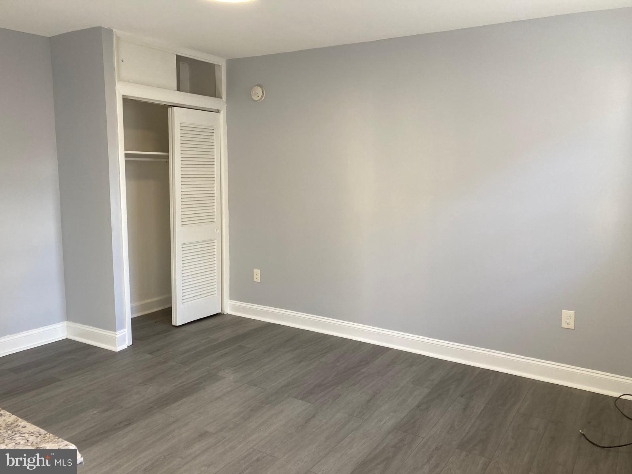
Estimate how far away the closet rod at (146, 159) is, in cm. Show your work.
Opposite edges: (125, 159), (168, 159)
Actual span ≈ 38.8 cm
Span in the image = 168 - 125 = 43 px
Focal length ≈ 500 px
Depth = focal length * actual span / span in the image = 500 * 38.8 / 43 = 451.2 cm
